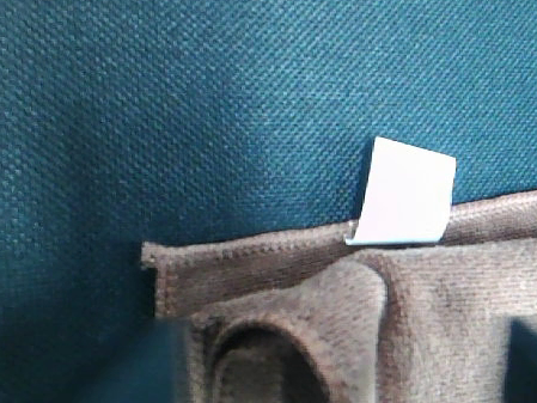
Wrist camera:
Q1. In the wrist camera image, does the gripper need to move up or down to point straight at the small white tag seen at (402, 194)? Tell me briefly.
A1. Up, in the image.

Q2. Lateral offset direction of the small white tag seen at (402, 194) relative to the TCP: left or right? Tell me briefly.
A2. Right, judging by the image.

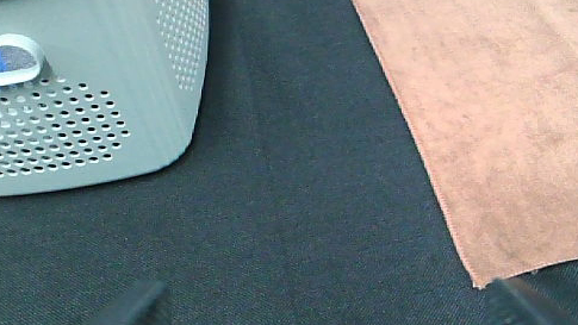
Q3. Lateral offset direction of the basket seen at (66, 136) relative to the TCP: left or right? Tell me briefly.
A3. Left, judging by the image.

